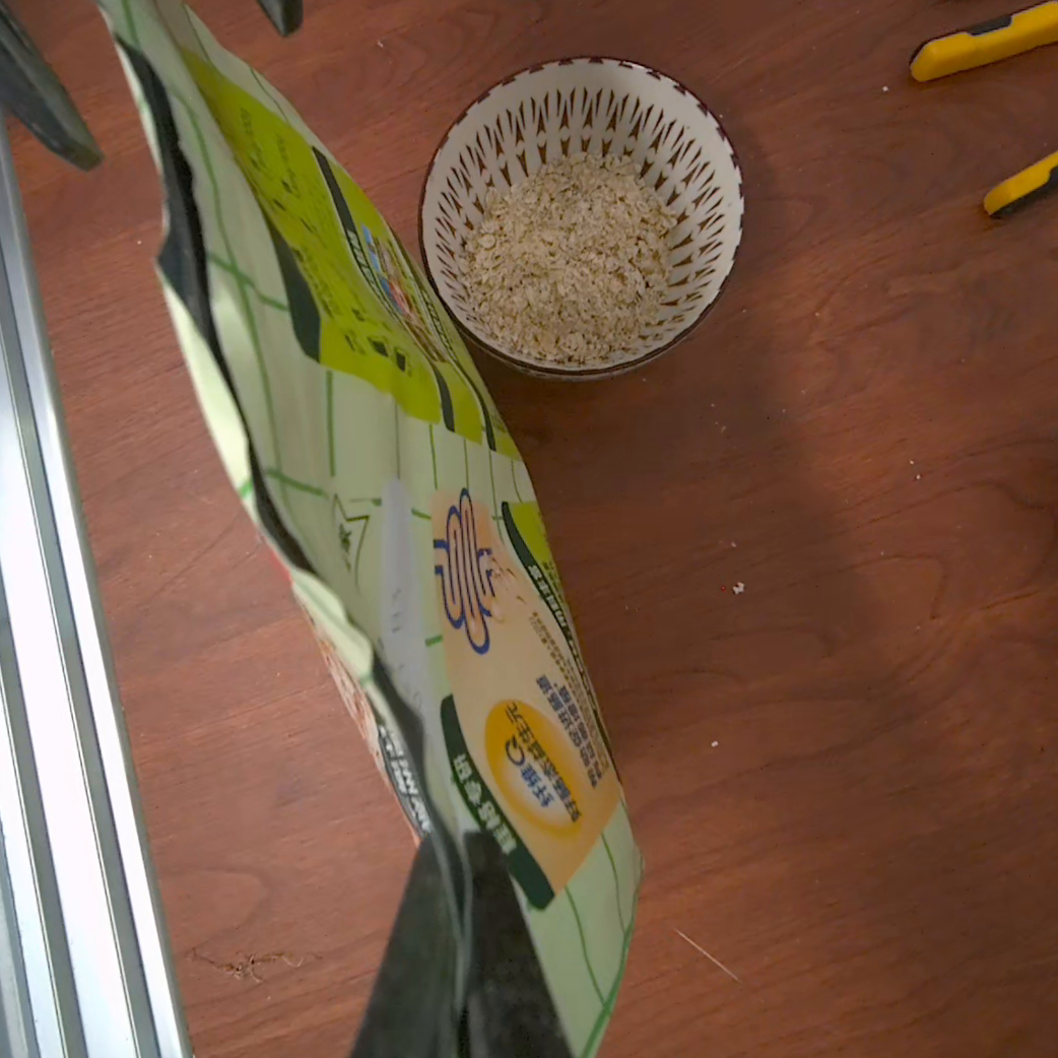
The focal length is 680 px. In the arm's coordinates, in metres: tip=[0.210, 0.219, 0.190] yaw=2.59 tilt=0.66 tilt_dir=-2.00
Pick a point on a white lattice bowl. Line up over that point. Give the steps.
White lattice bowl: pixel (579, 111)
Spot straight below the gripper: (511, 717)
Gap right in the image ≈ 0.029 m
Gap up in the image ≈ 0.220 m
Image right, in the arm's axes = (cos(yaw), sin(yaw)) = (cos(2.59), sin(2.59)) = (-0.852, 0.524)
Image up, in the arm's axes = (-sin(yaw), cos(yaw)) = (-0.524, -0.852)
Move = gap right × image right + gap up × image up = 0.029 × (-0.852, 0.524) + 0.220 × (-0.524, -0.852) = (-0.140, -0.172) m
New position = tip + move = (0.210, 0.219) + (-0.140, -0.172) = (0.070, 0.047) m
Distance to move = √((-0.140)² + (-0.172)²) = 0.222 m
Already lined up (within 0.02 m)? 0.222 ≥ 0.02, so no
